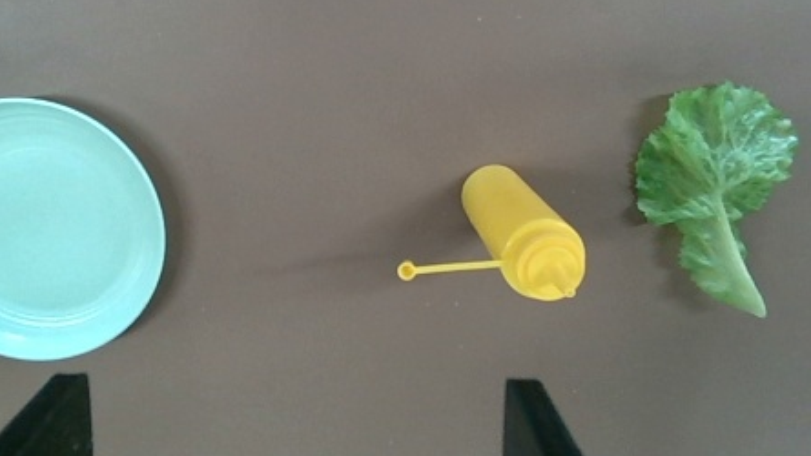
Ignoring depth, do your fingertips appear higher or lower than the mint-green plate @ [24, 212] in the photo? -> lower
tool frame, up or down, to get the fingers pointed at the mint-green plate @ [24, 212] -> down
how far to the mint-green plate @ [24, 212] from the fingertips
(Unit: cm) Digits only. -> 43.0
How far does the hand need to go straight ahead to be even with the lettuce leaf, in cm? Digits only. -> 34.3
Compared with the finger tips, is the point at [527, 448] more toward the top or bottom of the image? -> bottom
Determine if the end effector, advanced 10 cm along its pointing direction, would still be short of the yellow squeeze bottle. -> yes
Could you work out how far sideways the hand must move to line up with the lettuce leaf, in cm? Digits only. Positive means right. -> +27.6
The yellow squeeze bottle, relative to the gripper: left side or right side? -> right
